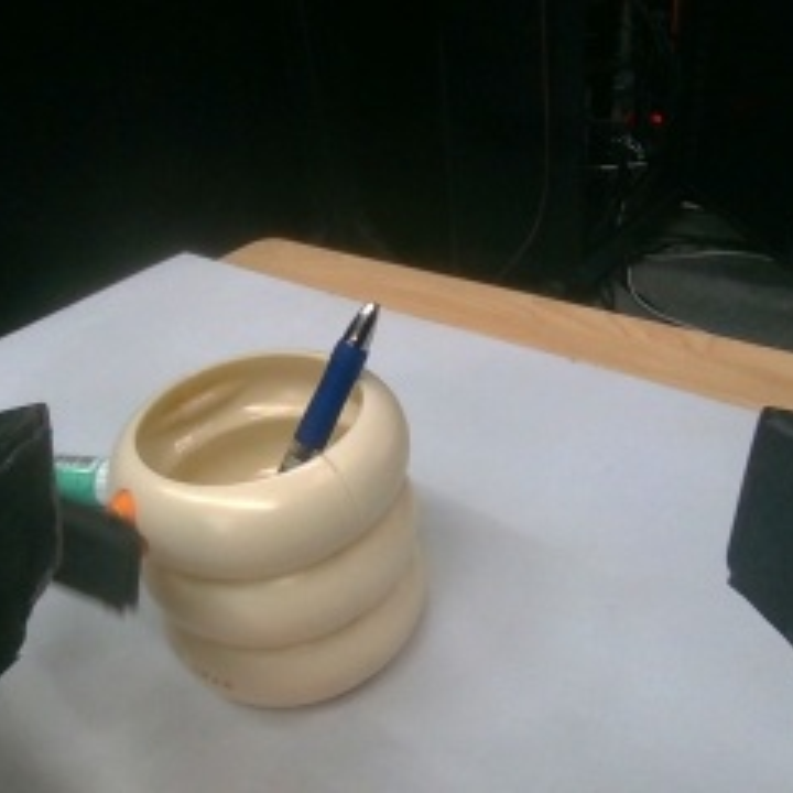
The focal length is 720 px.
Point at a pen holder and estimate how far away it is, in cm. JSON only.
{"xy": [269, 530], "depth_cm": 20.7}
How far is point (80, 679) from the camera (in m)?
0.282
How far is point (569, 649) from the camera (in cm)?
25.7
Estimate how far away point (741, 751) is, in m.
0.217
